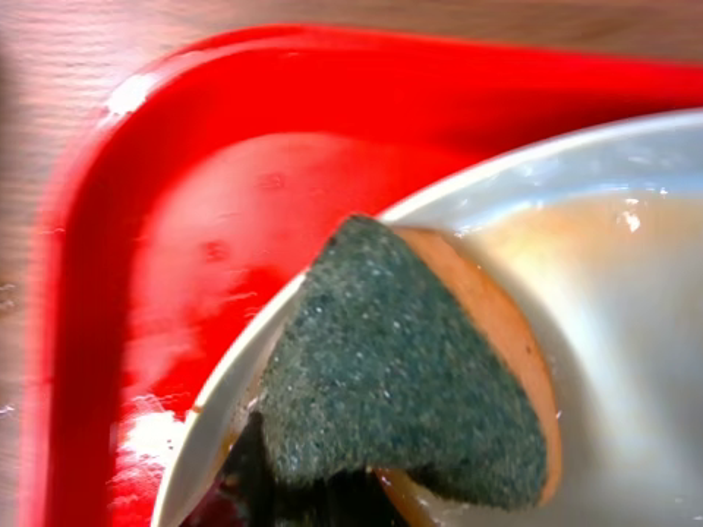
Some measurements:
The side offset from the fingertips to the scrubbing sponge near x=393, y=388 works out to 16 mm to the right.
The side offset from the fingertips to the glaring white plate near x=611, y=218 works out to 60 mm to the right.
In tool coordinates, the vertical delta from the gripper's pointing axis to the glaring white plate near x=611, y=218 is 40 mm up.
